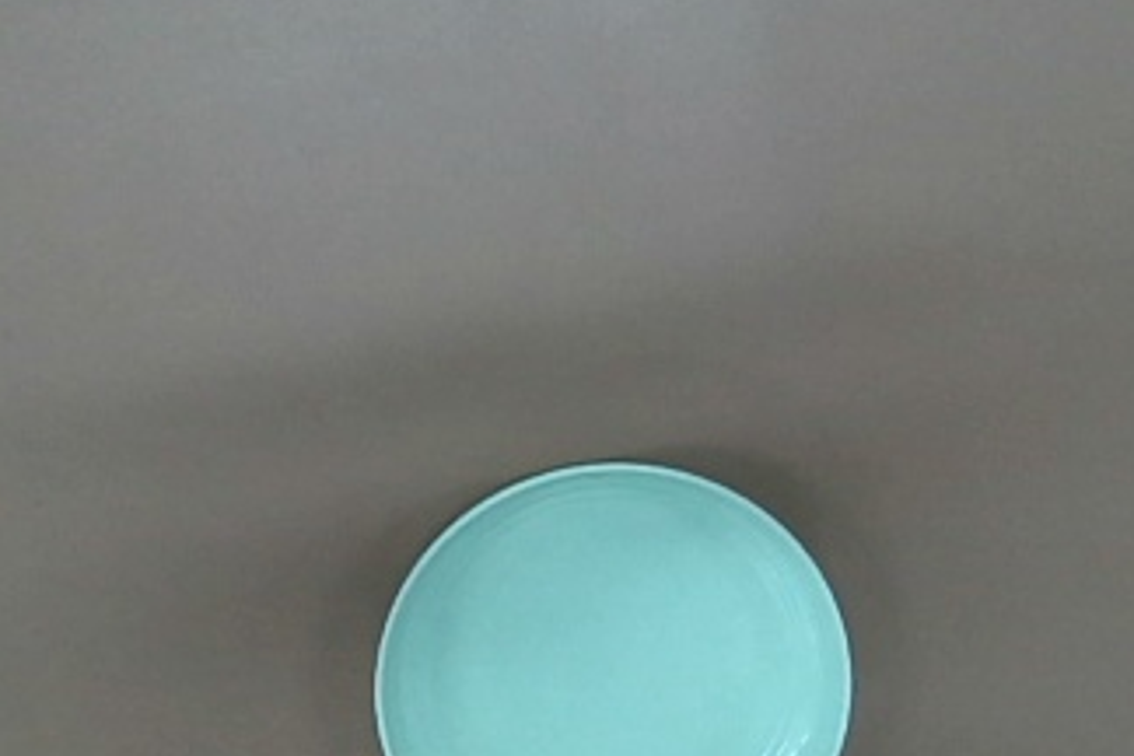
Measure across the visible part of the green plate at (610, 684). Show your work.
Physical size ≈ 19.7 cm
Edges: (376, 686), (848, 686)
Size in the image = 848 − 376 = 472 px
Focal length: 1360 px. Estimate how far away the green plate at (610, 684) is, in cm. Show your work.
Depth = focal length × physical size ÷ size in the image = 1360 × 19.7 ÷ 472 = 56.8 cm
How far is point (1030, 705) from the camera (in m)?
0.592
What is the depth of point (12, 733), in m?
0.590
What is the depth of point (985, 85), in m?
0.548
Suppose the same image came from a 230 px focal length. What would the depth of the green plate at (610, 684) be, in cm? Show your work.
Depth = focal length × physical size ÷ size in the image = 230 × 19.7 ÷ 472 = 9.6 cm
